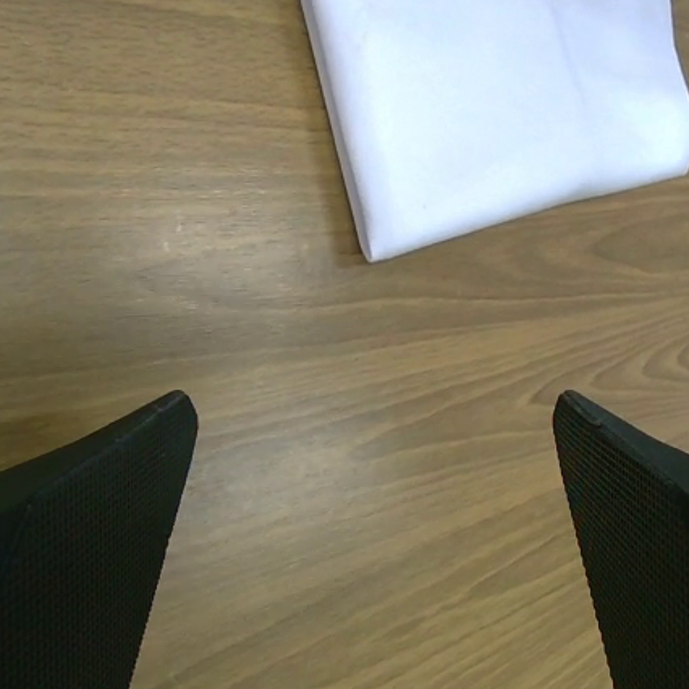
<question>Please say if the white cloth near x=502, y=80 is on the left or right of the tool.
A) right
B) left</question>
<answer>A</answer>
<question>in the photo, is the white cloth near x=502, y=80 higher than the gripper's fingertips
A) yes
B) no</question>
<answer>A</answer>
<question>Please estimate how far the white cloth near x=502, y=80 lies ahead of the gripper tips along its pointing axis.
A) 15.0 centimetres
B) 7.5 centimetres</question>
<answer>A</answer>
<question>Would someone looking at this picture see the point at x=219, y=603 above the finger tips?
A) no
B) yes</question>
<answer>A</answer>
